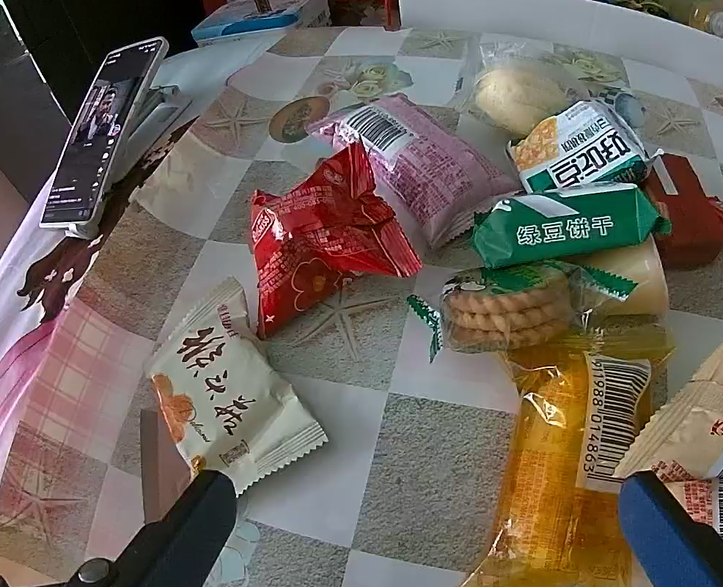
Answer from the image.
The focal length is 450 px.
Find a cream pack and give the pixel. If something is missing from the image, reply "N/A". (707,428)
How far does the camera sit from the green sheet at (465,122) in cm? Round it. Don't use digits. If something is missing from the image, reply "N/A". N/A
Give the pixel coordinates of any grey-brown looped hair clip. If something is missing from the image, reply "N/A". N/A
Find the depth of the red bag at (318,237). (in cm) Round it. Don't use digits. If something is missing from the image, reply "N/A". eighteen centimetres
